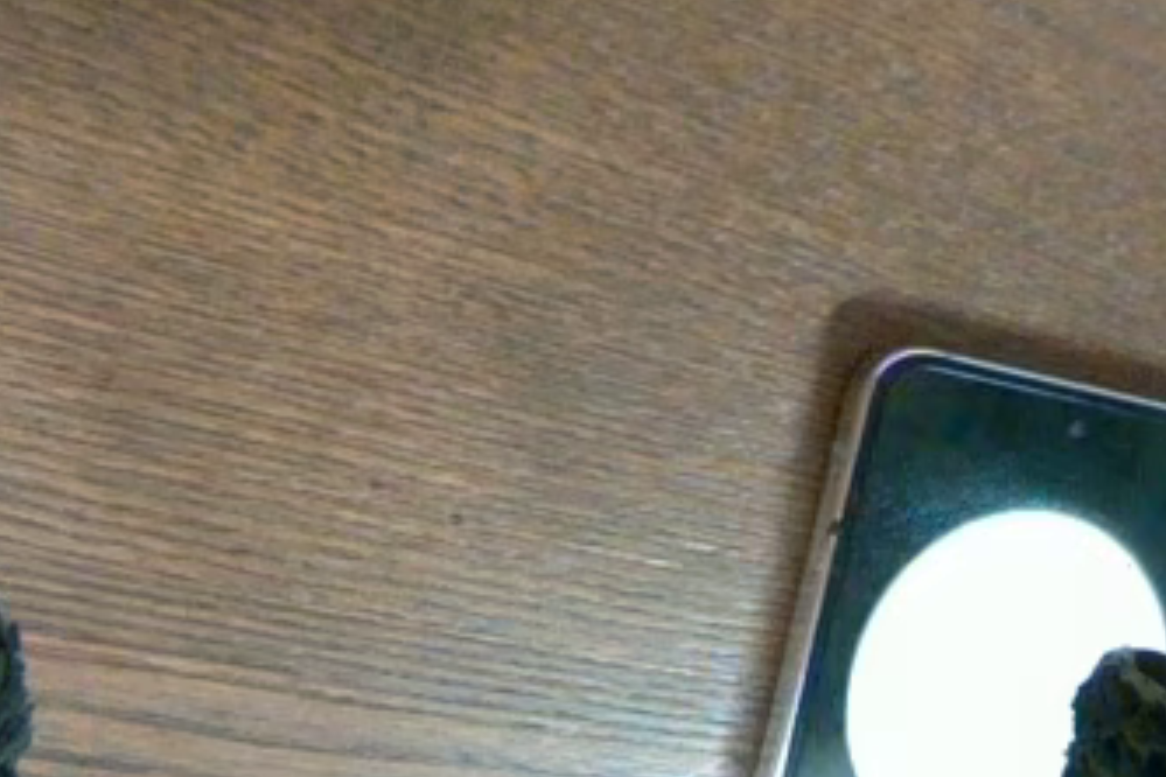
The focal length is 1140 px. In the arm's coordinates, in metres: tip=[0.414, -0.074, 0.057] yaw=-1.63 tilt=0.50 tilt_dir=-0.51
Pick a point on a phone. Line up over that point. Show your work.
Phone: at (1041, 502)
Going straight down, the gripper lands at: (454, 537)
Gap right in the picture ≈ 0.091 m
Gap up in the picture ≈ 0.002 m
Picture right, in the arm's axes = (cos(yaw), sin(yaw)) = (cos(-1.63), sin(-1.63)) = (-0.059, -0.998)
Picture up, in the arm's axes = (-sin(yaw), cos(yaw)) = (0.998, -0.059)
Move = gap right × picture right + gap up × picture up = 0.091 × (-0.059, -0.998) + 0.002 × (0.998, -0.059) = (-0.003, -0.091) m
Goal = tip + move = (0.414, -0.074) + (-0.003, -0.091) = (0.411, -0.165) m
Distance to move = √((-0.003)² + (-0.091)²) = 0.091 m
Lined up before the move (within 0.02 m)? 0.091 ≥ 0.02, so no
